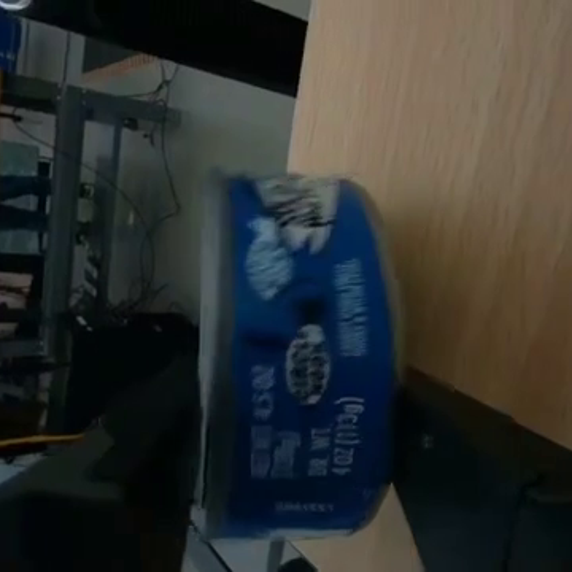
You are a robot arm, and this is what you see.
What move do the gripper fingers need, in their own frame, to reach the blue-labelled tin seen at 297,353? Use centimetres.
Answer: 0 cm left, 2 cm up, 2 cm back
